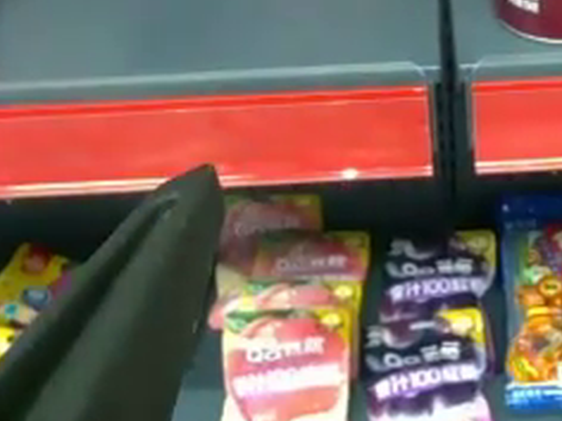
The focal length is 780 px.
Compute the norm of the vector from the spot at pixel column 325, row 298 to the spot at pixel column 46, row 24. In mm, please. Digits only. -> 381
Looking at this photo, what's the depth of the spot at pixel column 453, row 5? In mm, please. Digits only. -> 372
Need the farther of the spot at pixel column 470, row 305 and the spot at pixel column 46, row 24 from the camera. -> spot at pixel column 470, row 305
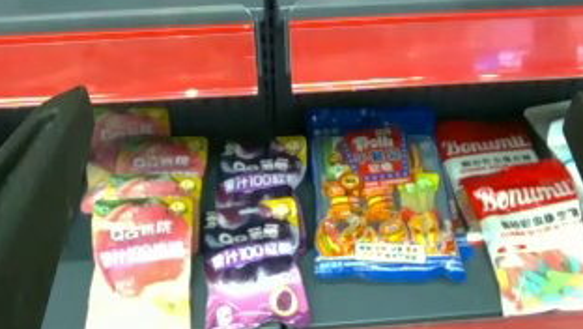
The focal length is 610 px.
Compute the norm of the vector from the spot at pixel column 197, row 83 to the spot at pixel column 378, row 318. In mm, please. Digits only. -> 403
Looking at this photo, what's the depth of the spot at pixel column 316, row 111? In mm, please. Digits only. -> 783
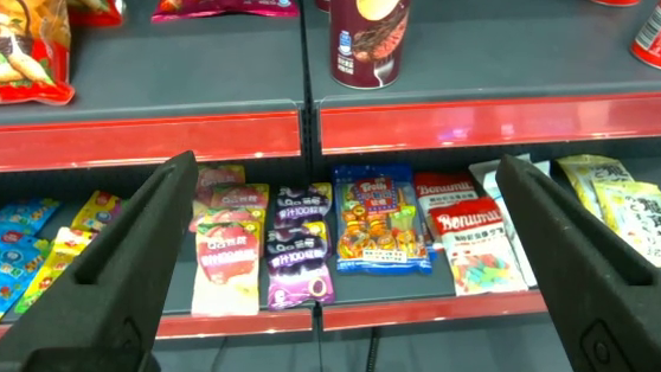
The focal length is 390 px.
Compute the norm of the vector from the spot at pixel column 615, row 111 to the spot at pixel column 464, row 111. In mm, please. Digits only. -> 141
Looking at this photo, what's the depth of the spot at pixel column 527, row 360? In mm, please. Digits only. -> 724
